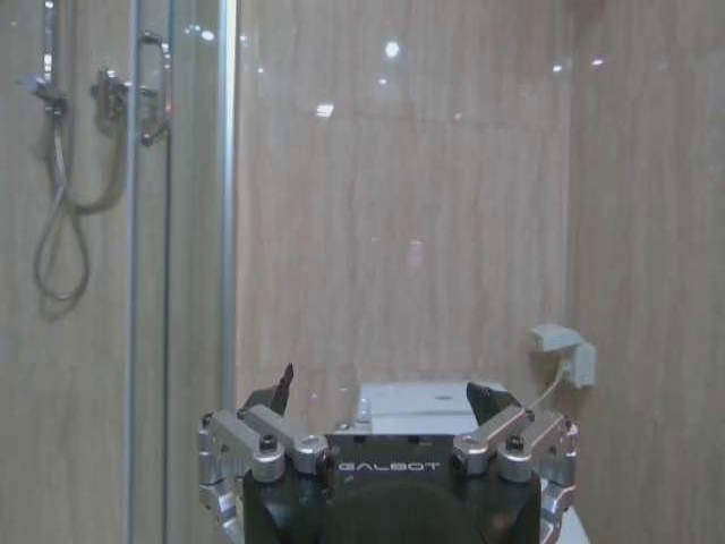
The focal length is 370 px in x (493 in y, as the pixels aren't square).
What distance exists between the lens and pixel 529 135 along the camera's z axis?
1.175m

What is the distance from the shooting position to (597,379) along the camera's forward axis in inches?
41.24

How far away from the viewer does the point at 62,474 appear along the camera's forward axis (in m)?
1.037

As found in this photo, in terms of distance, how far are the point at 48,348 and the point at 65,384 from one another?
88 mm

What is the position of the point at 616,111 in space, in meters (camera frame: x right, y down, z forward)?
(0.691, -0.355, 0.989)

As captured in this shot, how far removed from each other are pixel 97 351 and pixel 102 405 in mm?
115

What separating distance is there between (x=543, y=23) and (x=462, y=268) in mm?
659

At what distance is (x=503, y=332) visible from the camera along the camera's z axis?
1167 mm

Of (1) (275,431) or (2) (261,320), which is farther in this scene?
(2) (261,320)

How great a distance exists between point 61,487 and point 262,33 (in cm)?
113.1

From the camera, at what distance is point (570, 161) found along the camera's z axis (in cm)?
118.3

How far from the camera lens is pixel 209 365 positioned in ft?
3.385

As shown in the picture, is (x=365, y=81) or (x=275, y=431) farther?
(x=365, y=81)

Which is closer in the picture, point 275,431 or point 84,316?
point 275,431

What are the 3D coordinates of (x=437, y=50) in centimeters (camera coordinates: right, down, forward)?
(23.0, -55.1, 114.4)

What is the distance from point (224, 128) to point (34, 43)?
1.811ft

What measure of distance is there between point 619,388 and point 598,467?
0.645 ft

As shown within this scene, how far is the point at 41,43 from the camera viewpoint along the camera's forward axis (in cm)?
102.1

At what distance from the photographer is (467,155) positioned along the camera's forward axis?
3.799 ft

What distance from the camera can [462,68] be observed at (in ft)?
3.784

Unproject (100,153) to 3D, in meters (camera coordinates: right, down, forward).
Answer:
(-0.755, -0.281, 1.043)
